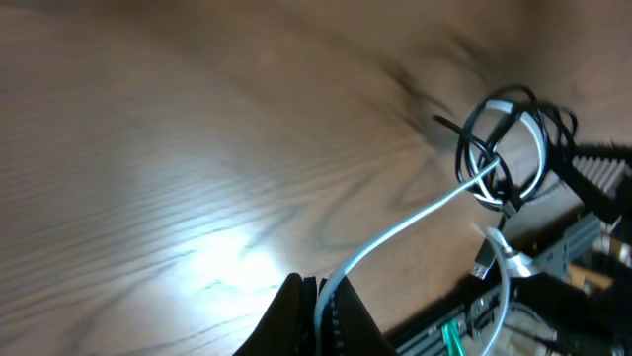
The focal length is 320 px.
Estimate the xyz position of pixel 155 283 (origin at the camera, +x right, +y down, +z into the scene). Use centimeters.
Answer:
(-12.9, 8.3, 25.1)

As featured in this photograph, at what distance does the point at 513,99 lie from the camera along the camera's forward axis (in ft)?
1.25

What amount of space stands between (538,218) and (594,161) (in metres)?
0.21

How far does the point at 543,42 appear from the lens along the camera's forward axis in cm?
38.1

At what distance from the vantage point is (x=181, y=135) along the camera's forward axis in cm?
23.5

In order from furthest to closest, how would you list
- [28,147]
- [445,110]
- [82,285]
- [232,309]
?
[445,110] → [232,309] → [82,285] → [28,147]

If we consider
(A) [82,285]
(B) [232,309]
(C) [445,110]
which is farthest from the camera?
(C) [445,110]

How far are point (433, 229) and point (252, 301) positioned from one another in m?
0.22

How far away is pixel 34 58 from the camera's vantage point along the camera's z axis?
19.1cm

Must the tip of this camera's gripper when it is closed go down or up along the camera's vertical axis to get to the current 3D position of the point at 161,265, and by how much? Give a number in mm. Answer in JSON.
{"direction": "down", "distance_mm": 35}

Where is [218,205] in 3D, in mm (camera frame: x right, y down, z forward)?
(-80, 22, 259)

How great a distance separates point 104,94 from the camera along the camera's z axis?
20.9 centimetres

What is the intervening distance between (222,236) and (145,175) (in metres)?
0.08

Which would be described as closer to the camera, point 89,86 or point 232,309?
point 89,86

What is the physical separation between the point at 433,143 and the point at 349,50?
0.452 feet

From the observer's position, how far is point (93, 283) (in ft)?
0.76

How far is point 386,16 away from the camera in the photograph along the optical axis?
284 mm

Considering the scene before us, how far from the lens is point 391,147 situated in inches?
12.59

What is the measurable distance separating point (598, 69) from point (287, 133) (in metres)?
0.47

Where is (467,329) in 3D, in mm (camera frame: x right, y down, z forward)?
(190, 192, 404)

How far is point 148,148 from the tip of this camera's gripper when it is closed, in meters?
0.19

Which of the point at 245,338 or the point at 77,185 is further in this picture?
the point at 245,338

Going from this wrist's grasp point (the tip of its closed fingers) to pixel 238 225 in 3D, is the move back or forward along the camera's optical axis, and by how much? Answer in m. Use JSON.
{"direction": "forward", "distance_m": 0.175}

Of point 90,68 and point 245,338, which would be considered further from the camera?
point 245,338

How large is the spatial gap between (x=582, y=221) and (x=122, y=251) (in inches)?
24.07

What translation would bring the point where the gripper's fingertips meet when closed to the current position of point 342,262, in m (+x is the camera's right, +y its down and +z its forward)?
(0.025, 0.052, 0.231)

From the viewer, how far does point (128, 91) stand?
215 mm
